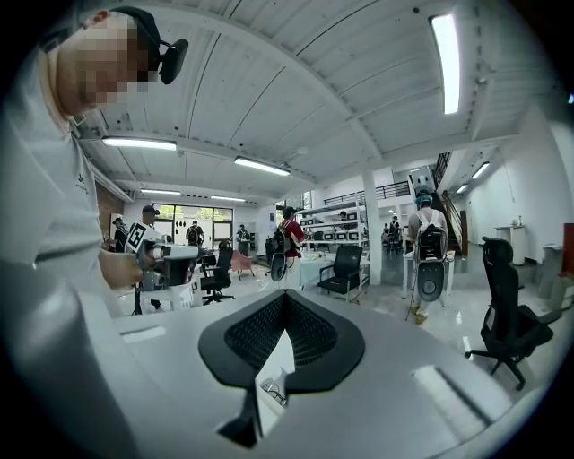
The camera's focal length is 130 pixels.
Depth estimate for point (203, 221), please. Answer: 5107 millimetres
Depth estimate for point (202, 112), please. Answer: 1364 millimetres
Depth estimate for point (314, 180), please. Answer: 3822 millimetres
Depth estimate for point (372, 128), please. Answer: 1771 millimetres
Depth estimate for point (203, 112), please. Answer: 1369 millimetres
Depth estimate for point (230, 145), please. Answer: 2226 millimetres
